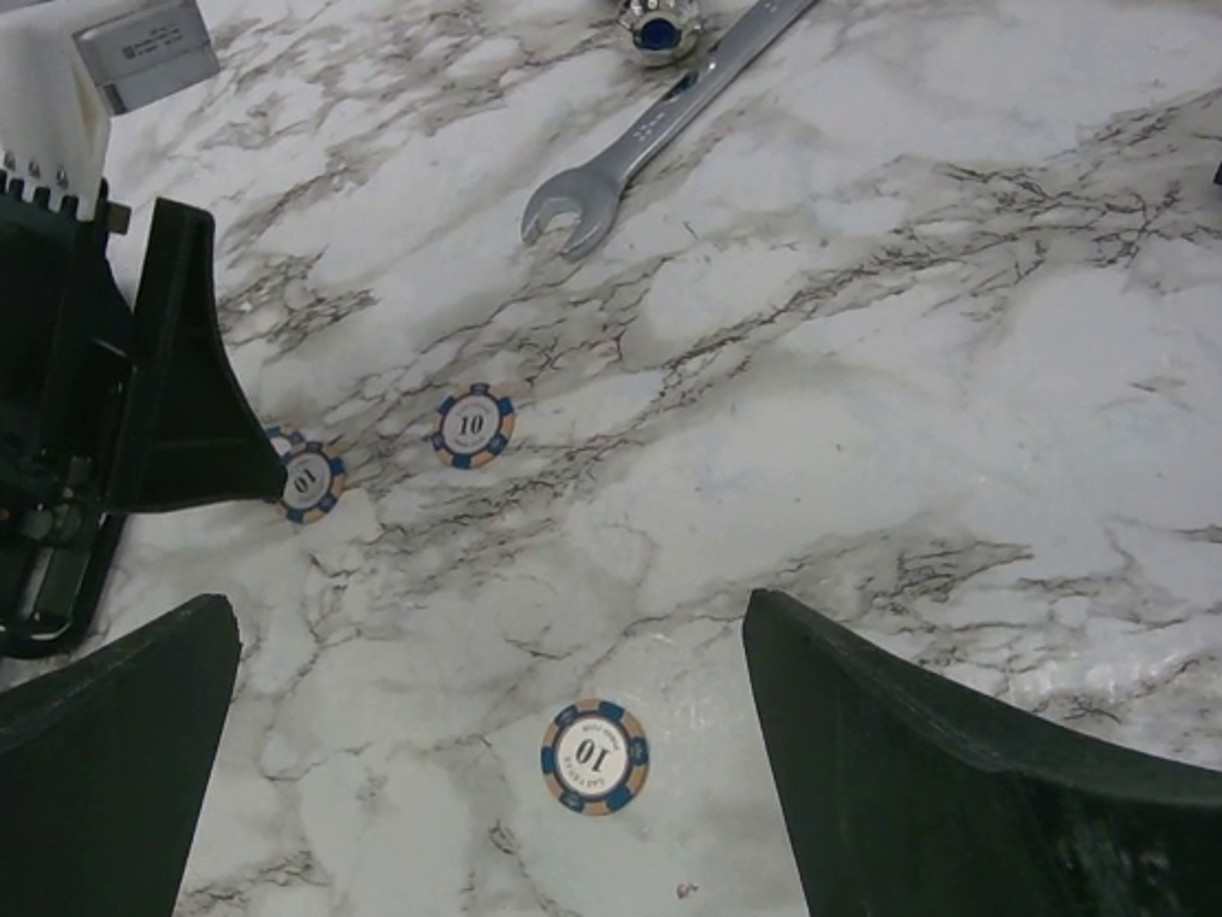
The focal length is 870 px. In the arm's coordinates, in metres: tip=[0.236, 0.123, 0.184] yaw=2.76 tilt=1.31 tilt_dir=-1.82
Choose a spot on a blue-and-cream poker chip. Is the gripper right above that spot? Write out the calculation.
Blue-and-cream poker chip: at (594, 759)
Where the gripper would land: (729, 740)
Gap right in the picture ~ -0.048 m
Gap up in the picture ~ -0.003 m
Picture right, in the arm's axes = (cos(yaw), sin(yaw)) = (cos(2.76), sin(2.76)) = (-0.928, 0.372)
Picture up, in the arm's axes = (-sin(yaw), cos(yaw)) = (-0.372, -0.928)
Move = gap right * picture right + gap up * picture up = -0.048 * (-0.928, 0.372) + (-0.003) * (-0.372, -0.928) = (0.046, -0.015) m
Goal = tip + move = (0.236, 0.123) + (0.046, -0.015) = (0.282, 0.108) m
Distance to move = sqrt(0.046**2 + (-0.015)**2) = 0.048 m
Lined up (within 0.02 m)? 0.048 >= 0.02, so no
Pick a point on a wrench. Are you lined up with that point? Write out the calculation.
Wrench: at (590, 190)
Where the gripper would land: (729, 740)
Gap right in the picture ~ -0.035 m
Gap up in the picture ~ 0.242 m
Picture right, in the arm's axes = (cos(yaw), sin(yaw)) = (cos(2.76), sin(2.76)) = (-0.928, 0.372)
Picture up, in the arm's axes = (-sin(yaw), cos(yaw)) = (-0.372, -0.928)
Move = gap right * picture right + gap up * picture up = -0.035 * (-0.928, 0.372) + 0.242 * (-0.372, -0.928) = (-0.058, -0.238) m
Goal = tip + move = (0.236, 0.123) + (-0.058, -0.238) = (0.178, -0.115) m
Distance to move = sqrt((-0.058)**2 + (-0.238)**2) = 0.245 m
Lined up (within 0.02 m)? 0.245 >= 0.02, so no
